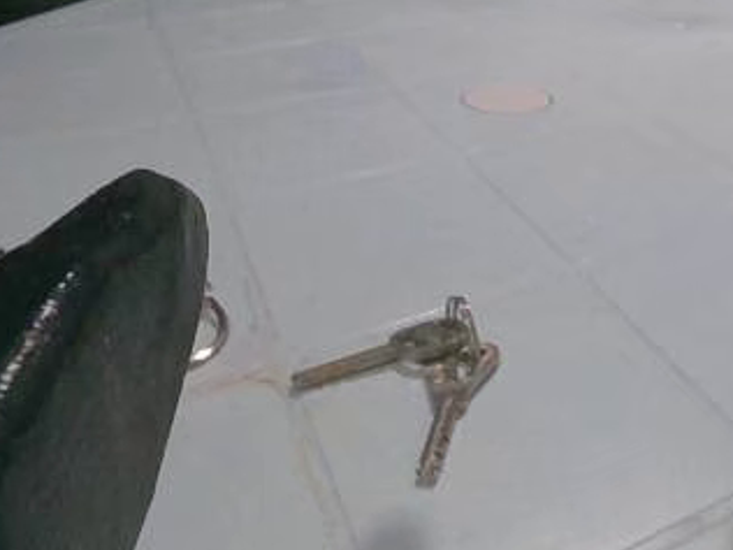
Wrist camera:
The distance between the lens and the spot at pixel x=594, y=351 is 29 centimeters.
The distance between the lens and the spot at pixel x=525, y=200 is 38 centimeters.
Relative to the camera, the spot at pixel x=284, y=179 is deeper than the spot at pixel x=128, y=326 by 33 centimeters.
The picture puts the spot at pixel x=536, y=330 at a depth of 30 centimeters.
